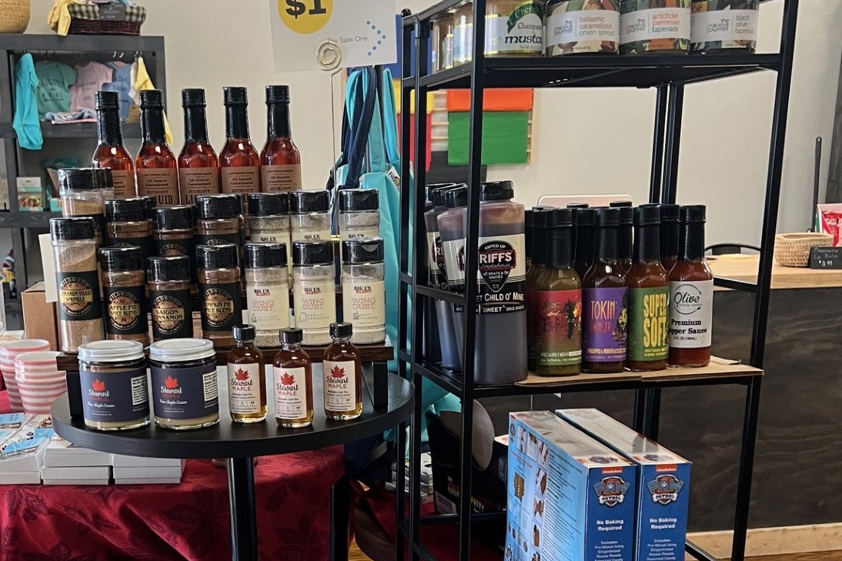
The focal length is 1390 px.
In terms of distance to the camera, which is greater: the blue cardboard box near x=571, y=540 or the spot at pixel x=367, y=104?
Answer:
The spot at pixel x=367, y=104.
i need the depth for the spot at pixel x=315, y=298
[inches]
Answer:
53.7 in.
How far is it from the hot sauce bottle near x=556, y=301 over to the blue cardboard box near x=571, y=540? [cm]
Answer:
22.7 cm.
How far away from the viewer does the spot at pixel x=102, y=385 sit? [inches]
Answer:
51.5 in.
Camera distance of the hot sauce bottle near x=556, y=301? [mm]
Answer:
1309 mm.
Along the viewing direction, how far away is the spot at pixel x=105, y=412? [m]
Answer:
1.317 m.
